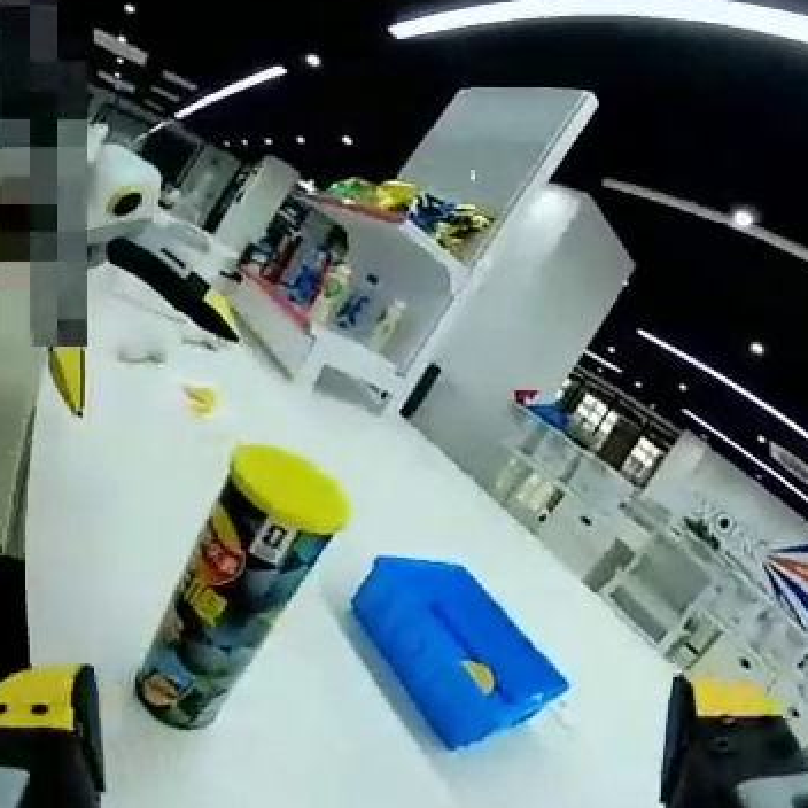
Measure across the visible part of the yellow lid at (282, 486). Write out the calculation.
Physical size ≈ 6.8 cm
Opposite edges: (232, 461), (347, 518)
Apparent size = √((347 − 232)² + (518 − 461)²) = 128 px
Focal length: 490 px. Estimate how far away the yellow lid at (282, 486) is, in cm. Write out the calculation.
Depth = focal length × physical size / apparent size = 490 × 6.8 / 128 = 26.0 cm
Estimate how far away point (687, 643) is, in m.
2.006
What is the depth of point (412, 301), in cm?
149.7
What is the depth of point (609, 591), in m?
2.291
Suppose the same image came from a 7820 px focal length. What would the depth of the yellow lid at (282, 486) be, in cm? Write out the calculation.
Depth = focal length × physical size / apparent size = 7820 × 6.8 / 128 = 415.4 cm
